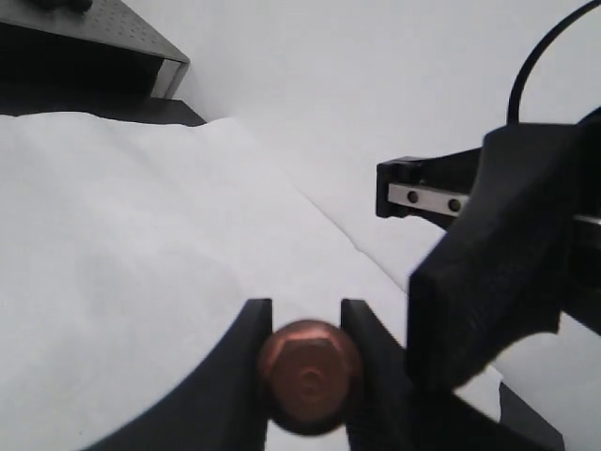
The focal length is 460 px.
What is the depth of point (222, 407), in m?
0.07
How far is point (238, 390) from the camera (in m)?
0.07
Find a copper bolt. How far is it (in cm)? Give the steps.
Position in the image: (309, 375)
Edge pixels: (264, 389), (362, 363)
Size in the image = sqrt((362 - 264)^2 + (389 - 363)^2) = 101 px
Real size ≈ 1.9 cm
Distance from the camera = focal length * real size / size in the image = 460 * 1.9 / 101 = 8.7 cm
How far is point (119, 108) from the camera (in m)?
0.66
